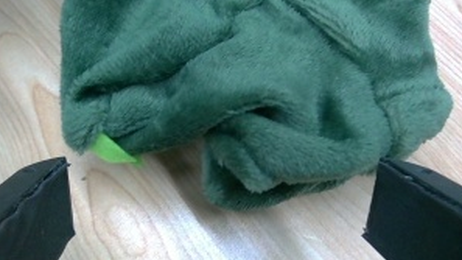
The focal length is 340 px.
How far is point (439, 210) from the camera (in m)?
0.069
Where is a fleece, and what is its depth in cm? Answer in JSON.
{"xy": [265, 58], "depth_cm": 11.5}
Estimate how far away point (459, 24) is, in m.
0.193
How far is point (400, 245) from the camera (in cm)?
8.0
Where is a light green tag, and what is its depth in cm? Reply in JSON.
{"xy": [105, 147], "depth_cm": 12.2}
